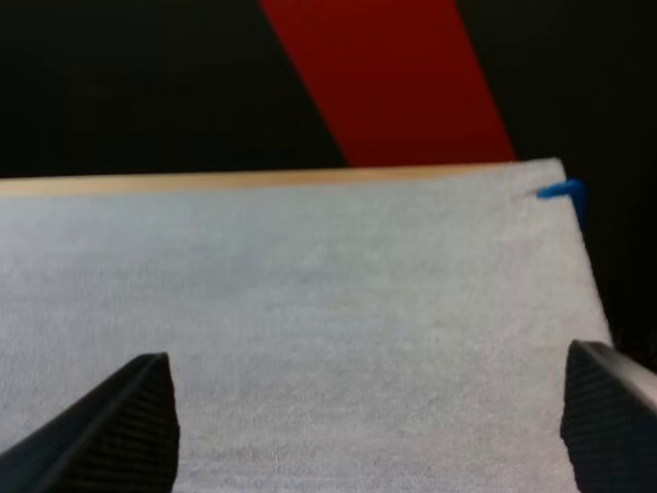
Q1. Quick one: depth of the spot at x=623, y=161?
A1. About 116.9cm.

Q2. Okay, the spot at x=543, y=448 versus the spot at x=110, y=256: which one's closer to the camera?
A2. That's the spot at x=543, y=448.

Q3. The spot at x=543, y=448 to the spot at x=550, y=412, how far?
A3. Straight line: 3.5cm.

Q4. Give an estimate of the distance between the spot at x=47, y=268 and the spot at x=623, y=161.
A4. Close to 99.0cm.

Q5. Check: the spot at x=550, y=412 nearer than 30cm to camera? Write 1 for yes and 0 for no.
A5. 0

